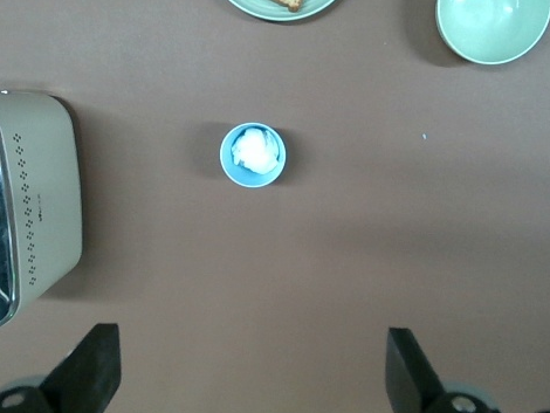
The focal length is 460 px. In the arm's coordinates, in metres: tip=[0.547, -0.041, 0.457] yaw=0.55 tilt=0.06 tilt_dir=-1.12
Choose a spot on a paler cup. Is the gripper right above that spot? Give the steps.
Paler cup: pixel (252, 152)
Going straight down, the gripper lands at: (276, 177)
Error right in the image ~ -0.030 m
Error up in the image ~ 0.037 m
Image right, in the arm's axes = (cos(yaw), sin(yaw)) = (cos(0.55), sin(0.55)) = (0.853, 0.523)
Image up, in the arm's axes = (-sin(yaw), cos(yaw)) = (-0.523, 0.853)
Move = error right * image right + error up * image up = -0.030 * (0.853, 0.523) + 0.037 * (-0.523, 0.853) = (-0.045, 0.016) m
New position = tip + move = (0.547, -0.041) + (-0.045, 0.016) = (0.502, -0.025) m
Distance to move = sqrt((-0.045)**2 + 0.016**2) = 0.048 m
Lined up (within 0.02 m)? 0.048 >= 0.02, so no
